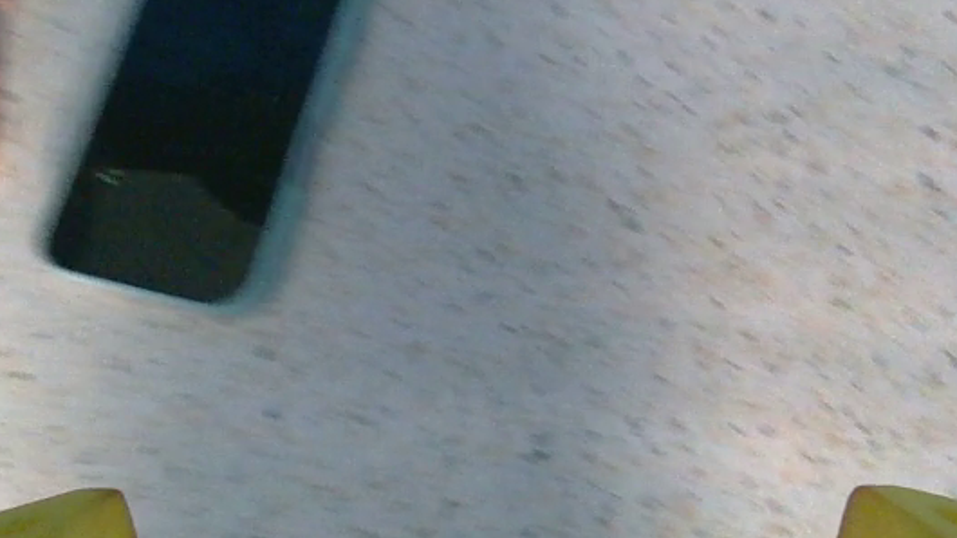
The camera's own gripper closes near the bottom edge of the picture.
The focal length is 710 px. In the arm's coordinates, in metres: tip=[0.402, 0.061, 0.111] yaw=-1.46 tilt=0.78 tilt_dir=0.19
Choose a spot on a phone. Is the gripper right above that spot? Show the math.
Phone: pixel (185, 183)
Where the gripper would land: (513, 510)
Gap right in the image ≈ -0.096 m
Gap up in the image ≈ 0.092 m
Image right, in the arm's axes = (cos(yaw), sin(yaw)) = (cos(-1.46), sin(-1.46)) = (0.111, -0.994)
Image up, in the arm's axes = (-sin(yaw), cos(yaw)) = (0.994, 0.111)
Move = gap right × image right + gap up × image up = -0.096 × (0.111, -0.994) + 0.092 × (0.994, 0.111) = (0.081, 0.106) m
New position = tip + move = (0.402, 0.061) + (0.081, 0.106) = (0.483, 0.167) m
Distance to move = √(0.081² + 0.106²) = 0.133 m
Lined up (within 0.02 m)? 0.133 ≥ 0.02, so no
